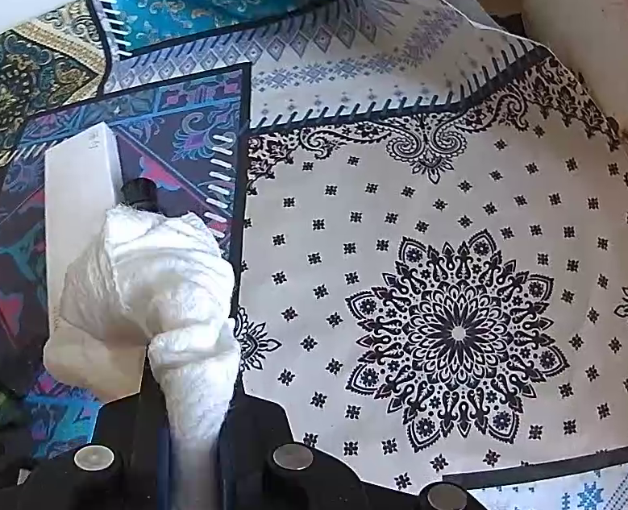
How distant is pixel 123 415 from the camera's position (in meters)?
0.09

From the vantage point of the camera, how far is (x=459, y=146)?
0.27 meters

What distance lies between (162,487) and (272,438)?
0.075 feet

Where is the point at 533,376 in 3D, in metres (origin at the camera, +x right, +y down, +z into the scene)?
(0.101, 0.053, 0.204)

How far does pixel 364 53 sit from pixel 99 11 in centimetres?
21.8

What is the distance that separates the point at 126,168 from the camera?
0.30 meters

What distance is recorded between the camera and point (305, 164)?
11.09 inches

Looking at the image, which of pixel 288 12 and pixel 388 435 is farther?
pixel 288 12

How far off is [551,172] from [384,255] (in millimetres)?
107

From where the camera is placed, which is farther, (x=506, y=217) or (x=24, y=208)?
(x=24, y=208)

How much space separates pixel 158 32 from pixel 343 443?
1.096 feet

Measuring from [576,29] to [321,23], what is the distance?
0.639ft

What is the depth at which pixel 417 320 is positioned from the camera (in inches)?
8.96

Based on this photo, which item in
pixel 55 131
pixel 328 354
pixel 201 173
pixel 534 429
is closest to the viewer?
pixel 534 429

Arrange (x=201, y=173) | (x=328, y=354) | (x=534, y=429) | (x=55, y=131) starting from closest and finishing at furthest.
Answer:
(x=534, y=429) < (x=328, y=354) < (x=201, y=173) < (x=55, y=131)

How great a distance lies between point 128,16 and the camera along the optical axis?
353 millimetres

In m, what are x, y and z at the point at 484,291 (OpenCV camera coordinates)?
(0.082, 0.017, 0.228)

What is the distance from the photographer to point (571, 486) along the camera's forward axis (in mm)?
177

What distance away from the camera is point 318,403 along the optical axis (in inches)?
8.47

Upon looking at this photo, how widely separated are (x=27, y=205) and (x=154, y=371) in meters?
0.27

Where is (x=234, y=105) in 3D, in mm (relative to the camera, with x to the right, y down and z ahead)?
(-50, -98, 316)

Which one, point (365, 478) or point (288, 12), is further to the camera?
point (288, 12)

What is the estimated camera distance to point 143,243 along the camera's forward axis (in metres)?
0.12
